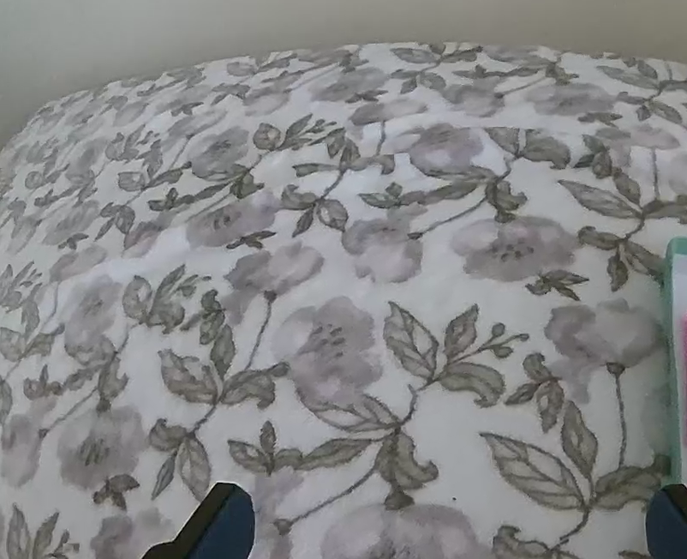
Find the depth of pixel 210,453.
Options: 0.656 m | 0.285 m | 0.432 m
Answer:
0.285 m
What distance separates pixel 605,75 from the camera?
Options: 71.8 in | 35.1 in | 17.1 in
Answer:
17.1 in
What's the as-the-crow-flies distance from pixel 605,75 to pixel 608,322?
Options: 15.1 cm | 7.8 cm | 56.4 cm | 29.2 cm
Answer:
29.2 cm
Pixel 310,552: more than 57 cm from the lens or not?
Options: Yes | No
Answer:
No
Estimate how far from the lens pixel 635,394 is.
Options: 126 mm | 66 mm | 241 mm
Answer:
241 mm
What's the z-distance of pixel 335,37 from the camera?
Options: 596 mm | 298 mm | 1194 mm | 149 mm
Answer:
596 mm
